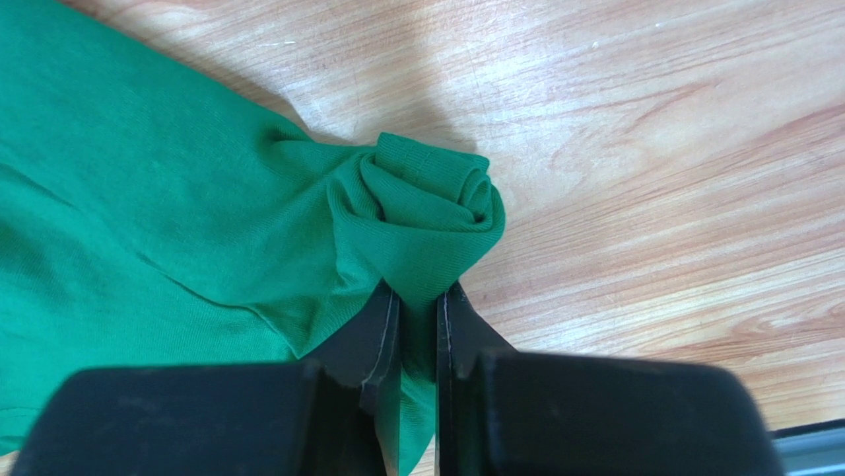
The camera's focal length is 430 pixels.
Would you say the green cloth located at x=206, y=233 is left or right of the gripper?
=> Aligning the TCP with the green cloth located at x=206, y=233 requires a shift to the left.
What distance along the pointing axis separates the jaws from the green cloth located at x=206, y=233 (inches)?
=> Along the gripper's pointing direction, the green cloth located at x=206, y=233 lies ahead of the fingertips by 0.5 inches.
